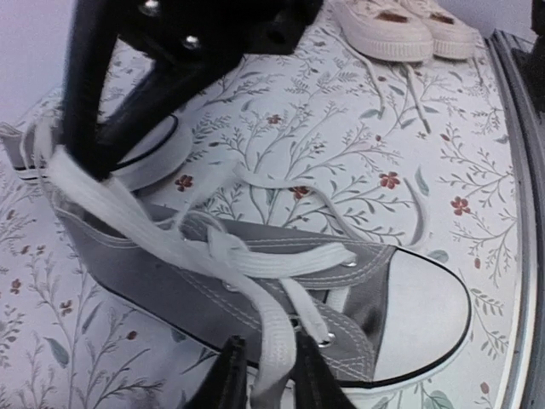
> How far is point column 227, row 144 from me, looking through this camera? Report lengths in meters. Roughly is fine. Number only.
0.26
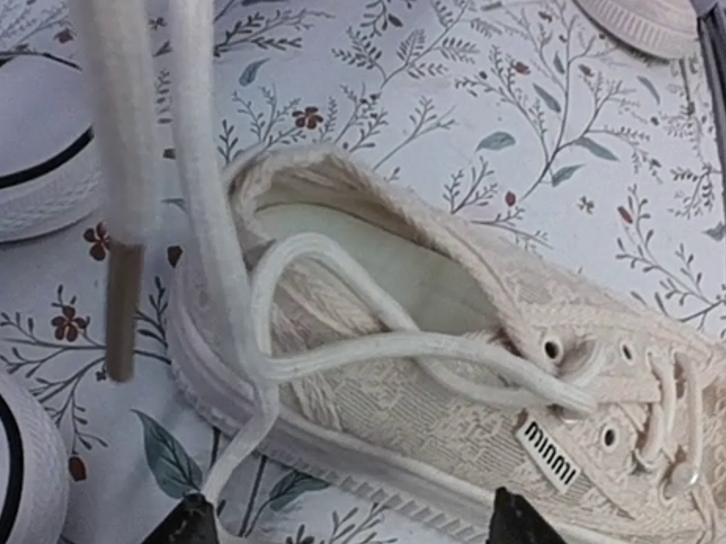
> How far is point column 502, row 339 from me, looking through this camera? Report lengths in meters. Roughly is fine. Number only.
0.13
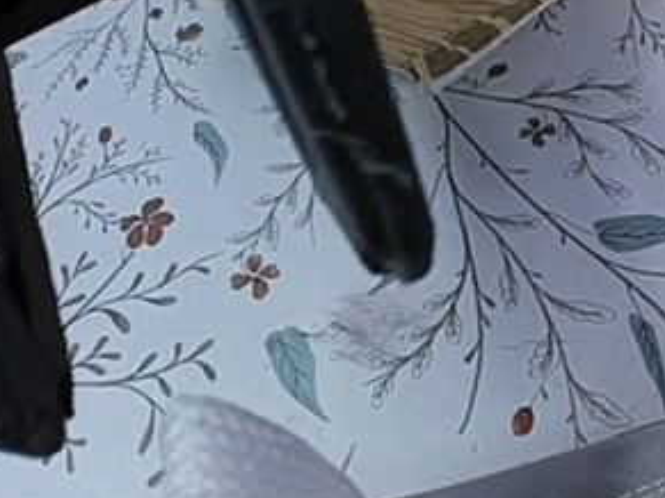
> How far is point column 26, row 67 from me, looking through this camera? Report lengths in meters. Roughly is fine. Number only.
0.32
